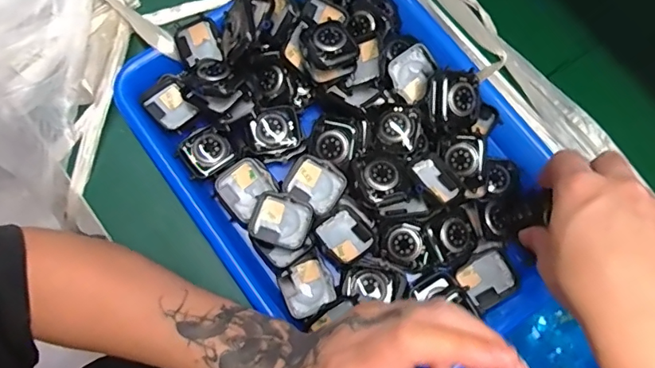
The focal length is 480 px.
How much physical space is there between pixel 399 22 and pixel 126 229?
28.2cm

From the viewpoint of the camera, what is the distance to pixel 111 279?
0.317 meters

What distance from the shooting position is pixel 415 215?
0.357 meters

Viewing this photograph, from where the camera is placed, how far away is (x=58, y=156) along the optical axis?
0.381m

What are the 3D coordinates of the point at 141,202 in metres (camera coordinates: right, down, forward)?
(-0.151, 0.015, 0.389)

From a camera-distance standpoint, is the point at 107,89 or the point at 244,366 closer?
the point at 244,366

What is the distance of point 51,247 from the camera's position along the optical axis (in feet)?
1.076

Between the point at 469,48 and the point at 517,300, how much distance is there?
213mm

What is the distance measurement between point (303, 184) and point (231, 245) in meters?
0.073

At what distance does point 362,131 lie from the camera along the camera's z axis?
378 mm

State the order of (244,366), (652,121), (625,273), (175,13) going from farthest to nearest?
1. (652,121)
2. (175,13)
3. (244,366)
4. (625,273)

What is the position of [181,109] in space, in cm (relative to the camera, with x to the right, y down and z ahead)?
(-11.6, -5.9, 38.2)

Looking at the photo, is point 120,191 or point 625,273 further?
point 120,191

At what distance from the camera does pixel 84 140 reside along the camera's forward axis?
38.1 centimetres

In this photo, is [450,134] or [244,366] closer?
[244,366]

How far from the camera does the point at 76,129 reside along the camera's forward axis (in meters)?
0.381

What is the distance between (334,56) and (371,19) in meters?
0.050

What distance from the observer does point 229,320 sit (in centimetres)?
30.4

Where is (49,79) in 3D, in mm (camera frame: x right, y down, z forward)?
(-220, -83, 380)

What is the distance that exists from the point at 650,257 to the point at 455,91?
0.171 m

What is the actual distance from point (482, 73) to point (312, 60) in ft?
0.436

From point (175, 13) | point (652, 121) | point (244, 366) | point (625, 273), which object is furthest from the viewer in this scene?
point (652, 121)

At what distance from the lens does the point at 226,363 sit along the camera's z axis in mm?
287
